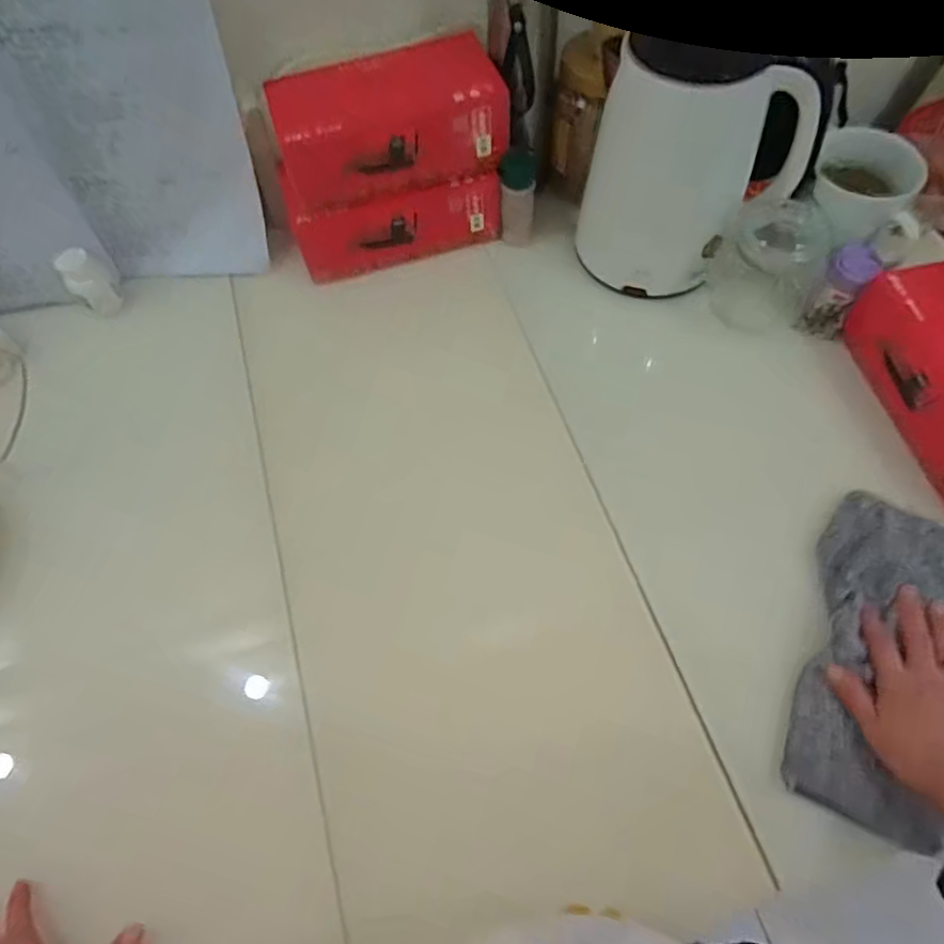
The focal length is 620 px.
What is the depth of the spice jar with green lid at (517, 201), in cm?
70.7
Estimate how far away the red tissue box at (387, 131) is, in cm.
64.2
